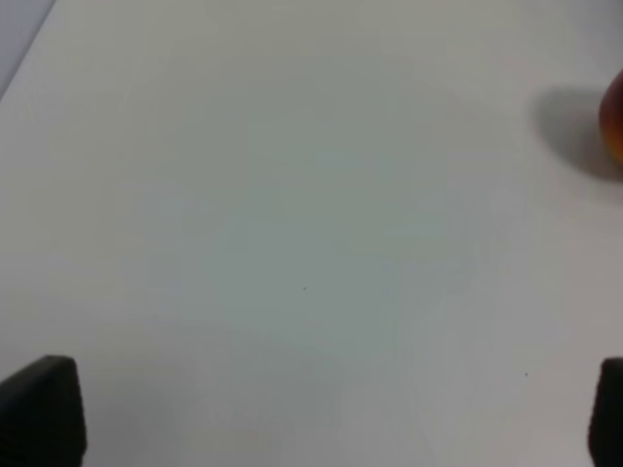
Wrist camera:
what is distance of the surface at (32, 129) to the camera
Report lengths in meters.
I'd estimate 0.434 meters.
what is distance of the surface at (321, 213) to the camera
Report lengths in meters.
I'd estimate 0.404 meters.
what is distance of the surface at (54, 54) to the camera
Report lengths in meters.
I'd estimate 0.471 meters.
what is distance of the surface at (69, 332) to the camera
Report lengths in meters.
I'd estimate 0.360 meters.
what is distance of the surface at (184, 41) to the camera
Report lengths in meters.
I'd estimate 0.480 meters.
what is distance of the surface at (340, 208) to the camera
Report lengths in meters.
I'd estimate 0.406 meters.
